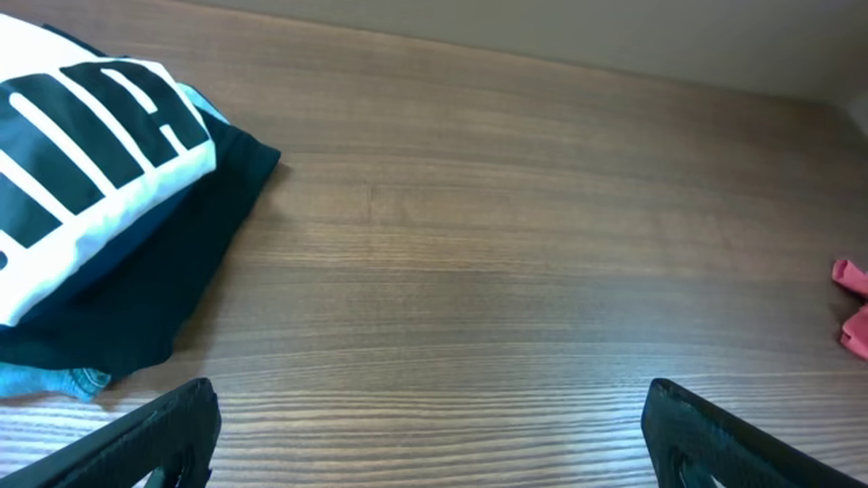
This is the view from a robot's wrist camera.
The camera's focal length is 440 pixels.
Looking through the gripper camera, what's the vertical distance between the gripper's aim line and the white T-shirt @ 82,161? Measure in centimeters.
up: 0.2 centimeters
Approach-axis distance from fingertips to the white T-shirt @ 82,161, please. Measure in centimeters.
18.3 centimeters
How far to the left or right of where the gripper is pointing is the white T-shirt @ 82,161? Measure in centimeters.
left: 21.0 centimeters
